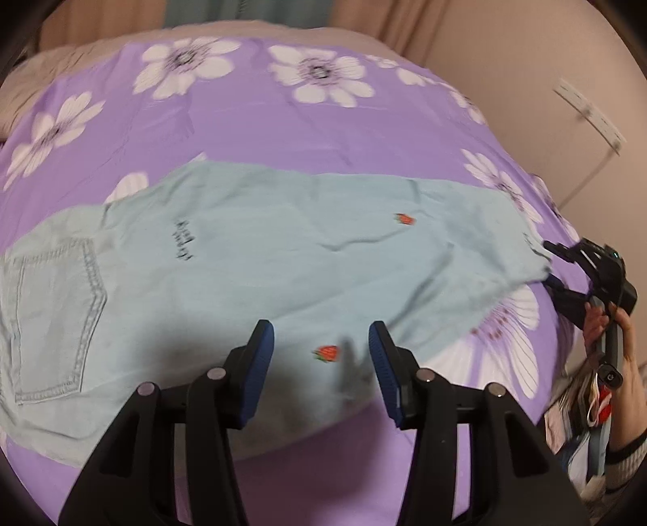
How far is the purple floral bedspread at (283, 121) from me, looking through this camera in meters? Just the number.
0.292

Looking at this photo, is the point at (458, 118) or the pale blue pants at (251, 267) farther from where the picture was taken?
point at (458, 118)

Which is nearer to us in this shot, the small red strawberry motif at (326, 353) or the point at (241, 105)?
small red strawberry motif at (326, 353)

quick check: the point at (433, 68) or the point at (472, 300) closer to cam?
point at (472, 300)

how far away is the point at (137, 235) from the camera in this shot
[meters] Just the number.
0.151

The purple floral bedspread at (283, 121) is how far from the small red strawberry motif at (326, 353) in meters? Just the number.
0.293

